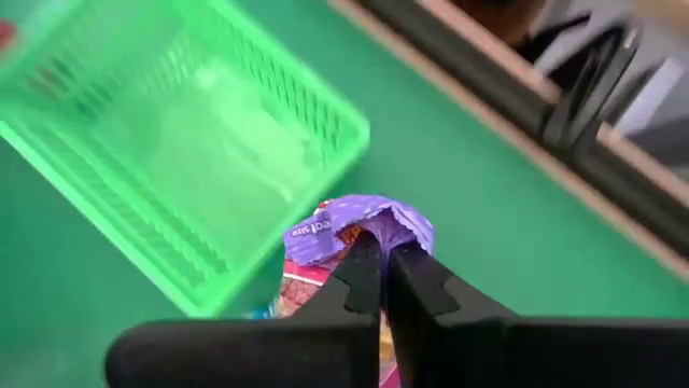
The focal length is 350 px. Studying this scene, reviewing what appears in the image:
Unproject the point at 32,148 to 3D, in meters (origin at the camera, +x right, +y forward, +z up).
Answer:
(-0.138, 0.155, 0.020)

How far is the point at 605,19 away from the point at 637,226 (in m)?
0.13

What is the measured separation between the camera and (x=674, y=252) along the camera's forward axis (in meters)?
0.20

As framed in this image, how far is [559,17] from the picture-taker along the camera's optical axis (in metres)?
0.21

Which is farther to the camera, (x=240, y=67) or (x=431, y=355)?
(x=240, y=67)

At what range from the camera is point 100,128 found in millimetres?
209

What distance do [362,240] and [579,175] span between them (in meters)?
0.17

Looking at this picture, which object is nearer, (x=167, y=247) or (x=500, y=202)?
(x=167, y=247)

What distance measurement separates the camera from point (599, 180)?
0.19 meters

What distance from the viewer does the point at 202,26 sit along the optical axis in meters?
0.20

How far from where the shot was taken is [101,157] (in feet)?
0.64

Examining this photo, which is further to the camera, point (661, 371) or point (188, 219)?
point (188, 219)

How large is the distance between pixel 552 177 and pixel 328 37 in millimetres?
160

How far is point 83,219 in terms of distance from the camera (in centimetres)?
21.2

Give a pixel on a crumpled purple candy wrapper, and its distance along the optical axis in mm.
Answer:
(355, 229), 101 mm

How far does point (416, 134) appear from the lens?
0.21 m

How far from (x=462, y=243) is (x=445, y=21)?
128 millimetres

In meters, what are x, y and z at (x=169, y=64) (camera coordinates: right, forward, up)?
(-0.106, 0.214, 0.080)

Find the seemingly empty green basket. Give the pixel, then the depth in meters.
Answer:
(163, 141), 0.211 meters
